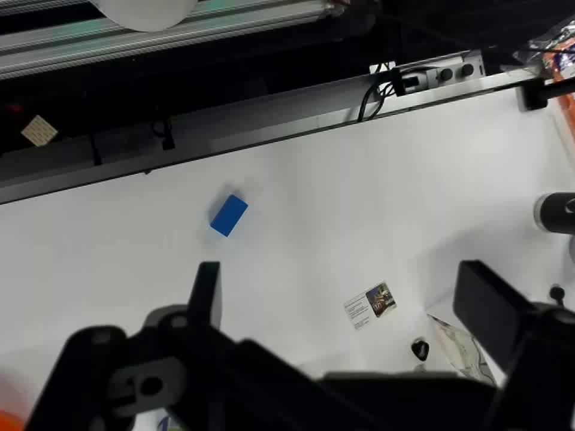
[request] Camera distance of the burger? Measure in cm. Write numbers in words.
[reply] can't see any burger
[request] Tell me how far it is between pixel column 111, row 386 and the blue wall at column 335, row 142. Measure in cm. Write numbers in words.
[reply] can't see any blue wall
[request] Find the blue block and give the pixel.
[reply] column 229, row 215
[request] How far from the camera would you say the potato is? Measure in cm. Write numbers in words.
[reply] potato not found
